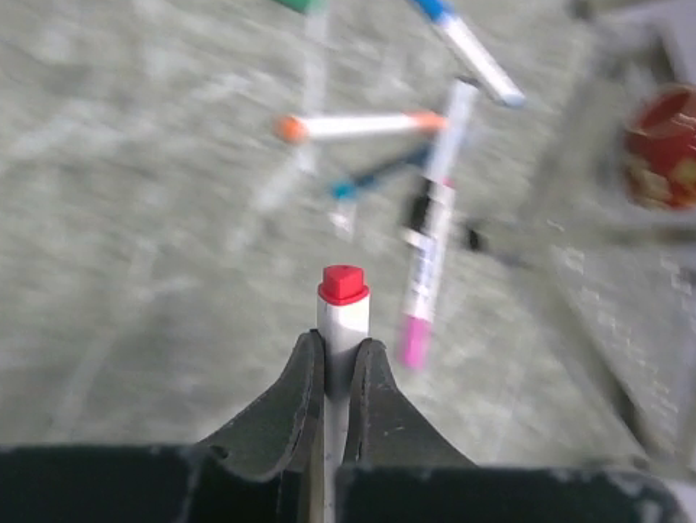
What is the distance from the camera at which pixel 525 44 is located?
44.9 cm

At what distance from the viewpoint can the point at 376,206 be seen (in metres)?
0.337

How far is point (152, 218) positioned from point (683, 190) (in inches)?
16.44

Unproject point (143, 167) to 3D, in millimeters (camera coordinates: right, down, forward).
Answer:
(-86, -40, 244)

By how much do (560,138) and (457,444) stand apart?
276 mm

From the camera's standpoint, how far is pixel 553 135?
478 mm

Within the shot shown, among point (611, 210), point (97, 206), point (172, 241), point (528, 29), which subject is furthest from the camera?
point (611, 210)

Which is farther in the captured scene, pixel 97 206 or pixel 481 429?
pixel 481 429

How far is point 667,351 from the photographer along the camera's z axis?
0.666 m

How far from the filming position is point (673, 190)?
459mm

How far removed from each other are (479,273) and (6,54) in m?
0.305

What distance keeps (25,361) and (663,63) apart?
54.6 cm

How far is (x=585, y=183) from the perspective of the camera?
517 mm

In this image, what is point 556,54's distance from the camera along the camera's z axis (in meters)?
0.481

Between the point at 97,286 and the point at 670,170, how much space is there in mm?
436

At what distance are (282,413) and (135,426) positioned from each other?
0.568 ft

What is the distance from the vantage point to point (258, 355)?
0.281 m

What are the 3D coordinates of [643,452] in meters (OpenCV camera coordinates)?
(0.314, 0.203, 0.579)

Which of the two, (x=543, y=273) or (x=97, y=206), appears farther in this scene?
(x=543, y=273)

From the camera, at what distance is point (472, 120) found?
401 mm

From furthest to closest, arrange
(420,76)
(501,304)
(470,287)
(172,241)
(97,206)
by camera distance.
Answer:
(501,304)
(470,287)
(420,76)
(172,241)
(97,206)

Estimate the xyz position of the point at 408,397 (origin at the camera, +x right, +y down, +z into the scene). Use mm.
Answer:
(39, 86, 355)

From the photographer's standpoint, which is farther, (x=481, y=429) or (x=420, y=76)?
(x=481, y=429)
